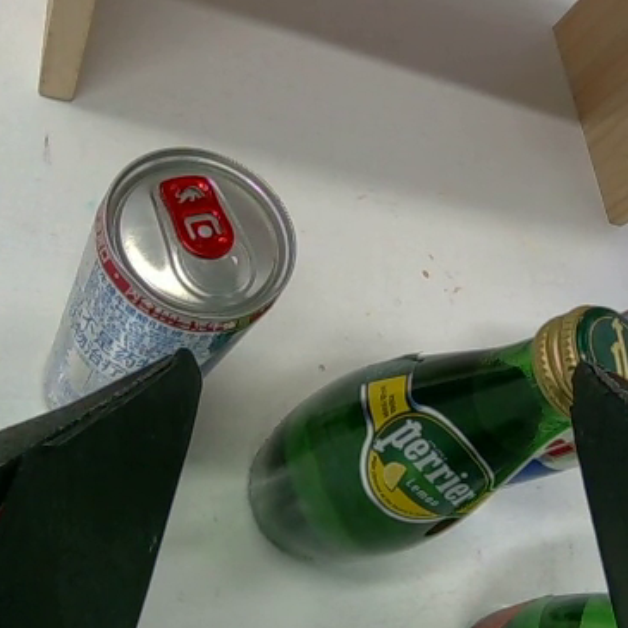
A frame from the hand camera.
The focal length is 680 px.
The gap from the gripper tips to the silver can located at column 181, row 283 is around 0.058 meters.
